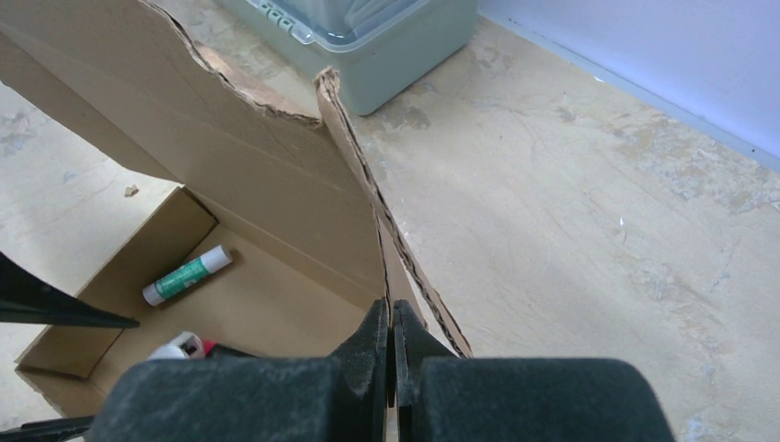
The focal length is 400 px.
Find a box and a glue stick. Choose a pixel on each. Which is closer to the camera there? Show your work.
Box: pixel (277, 198), depth ≈ 22.4 cm
Glue stick: pixel (204, 266), depth ≈ 36.9 cm
Comparison: 22.4 < 36.9
Closer: box
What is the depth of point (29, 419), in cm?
34.1
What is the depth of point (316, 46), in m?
0.366
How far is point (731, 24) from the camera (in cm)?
36.4
